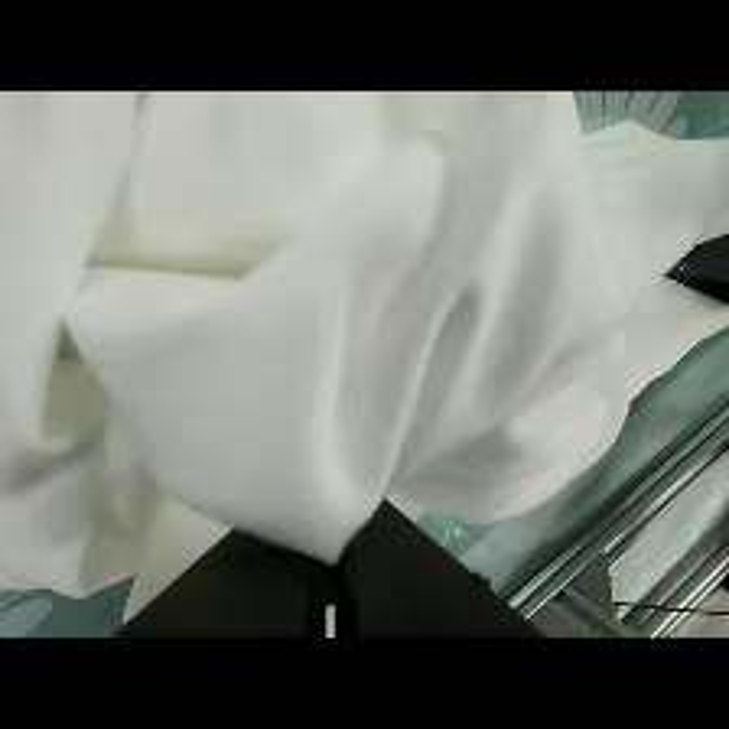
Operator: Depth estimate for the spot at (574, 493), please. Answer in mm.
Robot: 411mm
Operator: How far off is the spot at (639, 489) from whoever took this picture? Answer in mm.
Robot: 452mm
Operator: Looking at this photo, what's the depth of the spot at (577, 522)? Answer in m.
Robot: 0.426m
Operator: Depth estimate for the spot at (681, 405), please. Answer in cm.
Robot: 44.6cm
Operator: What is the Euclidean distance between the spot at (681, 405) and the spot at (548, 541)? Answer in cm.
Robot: 11.5cm
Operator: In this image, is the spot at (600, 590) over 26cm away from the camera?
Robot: yes
